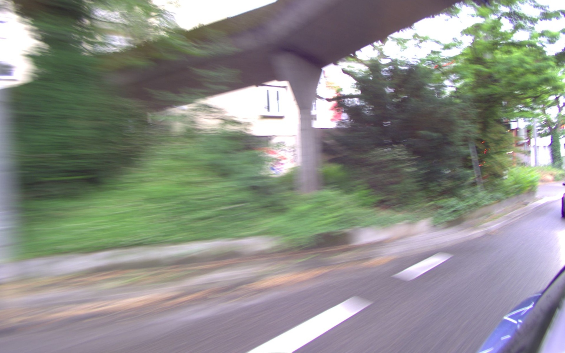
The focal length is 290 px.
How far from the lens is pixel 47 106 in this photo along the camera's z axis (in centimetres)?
430

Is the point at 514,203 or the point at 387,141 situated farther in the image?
the point at 514,203

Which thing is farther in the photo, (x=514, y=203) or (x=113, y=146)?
(x=514, y=203)

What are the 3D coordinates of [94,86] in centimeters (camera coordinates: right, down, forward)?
(-302, -136, 479)

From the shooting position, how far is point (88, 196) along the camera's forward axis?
4.73 m

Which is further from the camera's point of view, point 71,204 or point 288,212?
point 288,212

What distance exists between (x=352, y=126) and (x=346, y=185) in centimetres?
178

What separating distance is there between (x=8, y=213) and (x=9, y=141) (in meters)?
1.14

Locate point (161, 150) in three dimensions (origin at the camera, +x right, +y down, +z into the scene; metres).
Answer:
(-2.27, -0.43, 5.64)

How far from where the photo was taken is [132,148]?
6646mm

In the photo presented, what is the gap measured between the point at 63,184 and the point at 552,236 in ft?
32.1

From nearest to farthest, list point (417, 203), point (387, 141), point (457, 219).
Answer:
point (457, 219) → point (417, 203) → point (387, 141)

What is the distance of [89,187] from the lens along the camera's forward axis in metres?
4.72

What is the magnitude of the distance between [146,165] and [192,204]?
57.2 inches

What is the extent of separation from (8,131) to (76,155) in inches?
41.8

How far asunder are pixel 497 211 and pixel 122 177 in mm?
10642

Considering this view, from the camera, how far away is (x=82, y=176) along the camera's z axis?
16.0 ft

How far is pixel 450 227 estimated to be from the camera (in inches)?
285

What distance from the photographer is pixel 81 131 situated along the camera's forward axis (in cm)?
439

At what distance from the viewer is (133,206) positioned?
4419 millimetres

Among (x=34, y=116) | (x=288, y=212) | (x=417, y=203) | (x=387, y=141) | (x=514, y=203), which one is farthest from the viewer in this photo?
(x=514, y=203)

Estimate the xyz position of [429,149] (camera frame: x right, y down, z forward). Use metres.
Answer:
(4.19, -0.62, 8.12)

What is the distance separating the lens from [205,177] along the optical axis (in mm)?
5004
